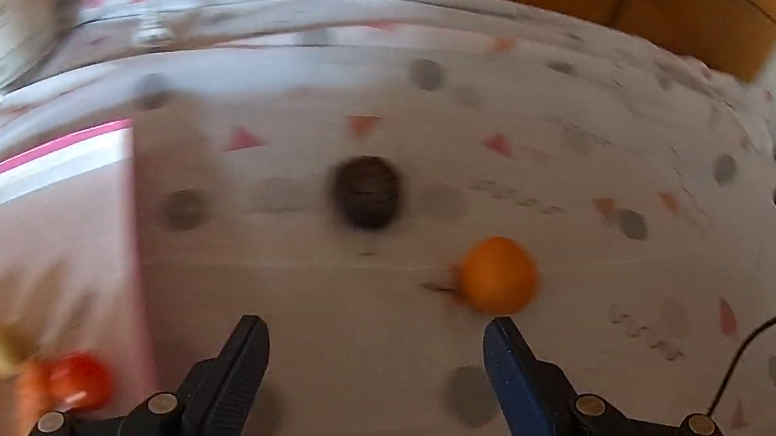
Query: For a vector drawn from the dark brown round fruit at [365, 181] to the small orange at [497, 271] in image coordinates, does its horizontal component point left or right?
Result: Right.
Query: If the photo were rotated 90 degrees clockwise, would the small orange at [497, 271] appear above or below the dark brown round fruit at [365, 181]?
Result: Below.
